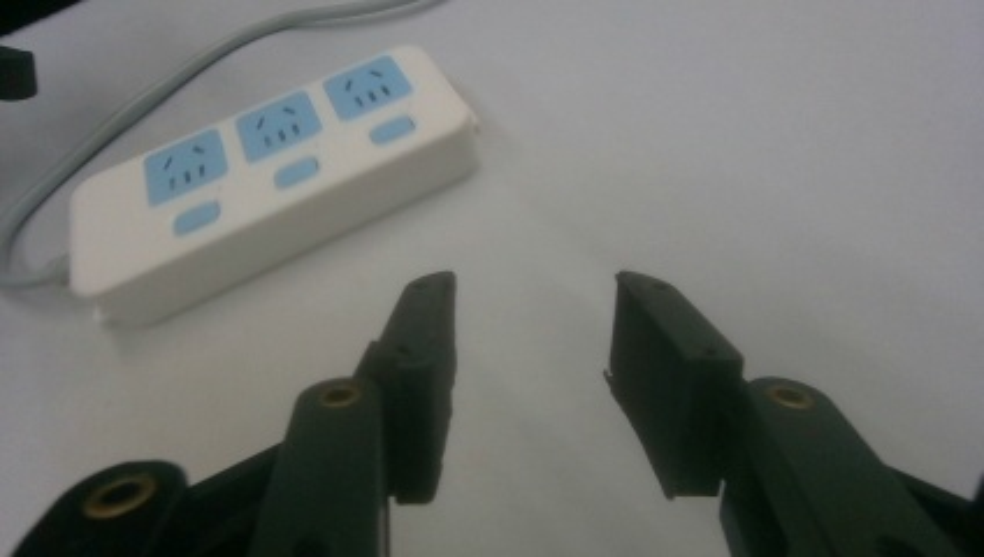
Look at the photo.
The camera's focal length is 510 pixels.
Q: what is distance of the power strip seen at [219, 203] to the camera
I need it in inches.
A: Estimated at 7.8 in.
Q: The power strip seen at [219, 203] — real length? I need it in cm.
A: Roughly 16.7 cm.
